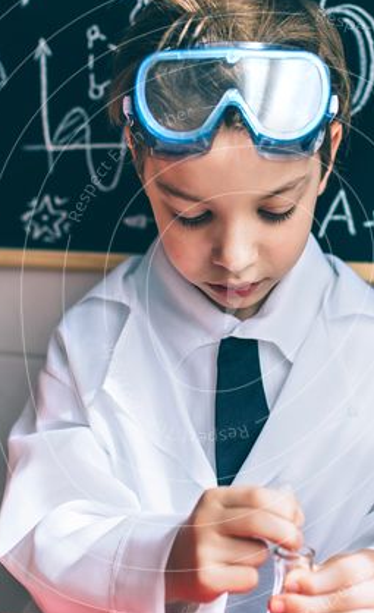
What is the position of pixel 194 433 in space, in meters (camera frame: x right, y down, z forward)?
(0.01, 0.11, 0.87)

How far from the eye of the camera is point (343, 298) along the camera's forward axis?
89 centimetres

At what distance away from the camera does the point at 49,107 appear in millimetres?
1054

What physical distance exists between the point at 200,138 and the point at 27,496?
1.08 ft

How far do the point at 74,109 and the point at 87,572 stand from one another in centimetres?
49

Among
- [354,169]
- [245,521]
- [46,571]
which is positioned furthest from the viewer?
[354,169]

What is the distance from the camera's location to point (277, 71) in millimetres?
755

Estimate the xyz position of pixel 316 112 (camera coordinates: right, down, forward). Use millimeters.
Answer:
(97, -146, 749)

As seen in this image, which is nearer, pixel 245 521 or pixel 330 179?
pixel 245 521

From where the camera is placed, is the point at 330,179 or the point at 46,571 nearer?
the point at 46,571

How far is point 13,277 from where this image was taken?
1115mm

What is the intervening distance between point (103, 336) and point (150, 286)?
63 mm

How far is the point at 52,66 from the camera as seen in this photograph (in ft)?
3.43

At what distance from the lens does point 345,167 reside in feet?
3.10

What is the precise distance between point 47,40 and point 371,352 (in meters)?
0.47

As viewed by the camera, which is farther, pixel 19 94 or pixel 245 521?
pixel 19 94

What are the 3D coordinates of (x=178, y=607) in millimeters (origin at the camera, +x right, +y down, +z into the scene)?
(-6, 225, 742)

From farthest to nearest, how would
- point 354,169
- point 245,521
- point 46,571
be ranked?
point 354,169
point 46,571
point 245,521

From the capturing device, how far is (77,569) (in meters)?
0.77

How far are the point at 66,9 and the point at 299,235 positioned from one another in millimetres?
403

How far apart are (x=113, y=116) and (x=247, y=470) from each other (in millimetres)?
350

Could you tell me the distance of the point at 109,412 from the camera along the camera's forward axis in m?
0.88

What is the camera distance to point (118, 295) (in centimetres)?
93
